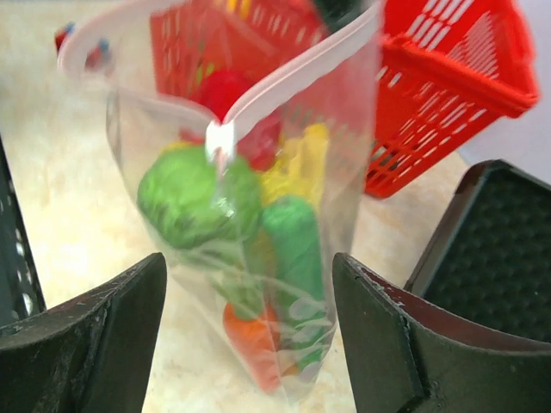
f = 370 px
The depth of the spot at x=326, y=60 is 167 mm.
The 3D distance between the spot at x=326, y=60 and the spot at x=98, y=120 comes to 425 mm.
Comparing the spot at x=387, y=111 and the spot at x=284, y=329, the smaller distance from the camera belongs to the spot at x=284, y=329.
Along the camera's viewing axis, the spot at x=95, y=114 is 500 mm out.
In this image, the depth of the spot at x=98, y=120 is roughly 496 mm.
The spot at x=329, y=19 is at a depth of 196 mm.
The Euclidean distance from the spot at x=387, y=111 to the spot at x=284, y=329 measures 291 mm.
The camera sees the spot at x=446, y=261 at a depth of 420 mm.
